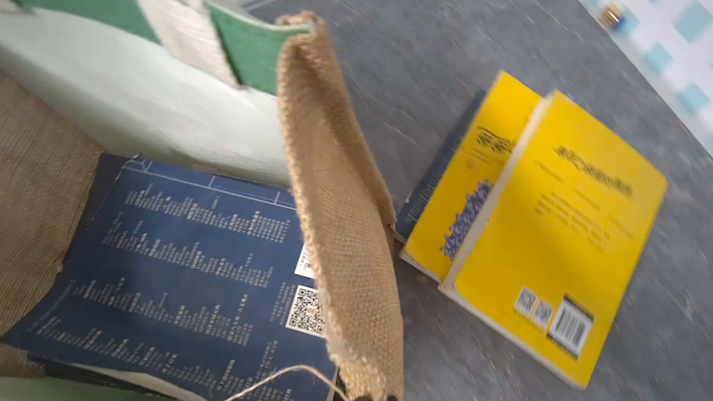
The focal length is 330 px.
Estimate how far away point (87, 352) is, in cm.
21.3
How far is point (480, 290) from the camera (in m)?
0.290
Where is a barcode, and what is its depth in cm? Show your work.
Pixel: (570, 329)
Endpoints: (559, 343), (582, 311)
Apparent span = √((582 - 559)² + (343 - 311)²) = 39 px
Actual span ≈ 3.5 cm
Distance from the camera = focal length · actual span / apparent span = 330 · 3.5 / 39 = 29.6 cm
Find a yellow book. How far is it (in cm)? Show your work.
Pixel: (547, 258)
Endpoints: (510, 339), (620, 138)
Apparent span = √((620 - 510)² + (339 - 138)²) = 229 px
Actual span ≈ 21.9 cm
Distance from the camera = focal length · actual span / apparent span = 330 · 21.9 / 229 = 31.6 cm
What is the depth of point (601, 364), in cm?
29.9
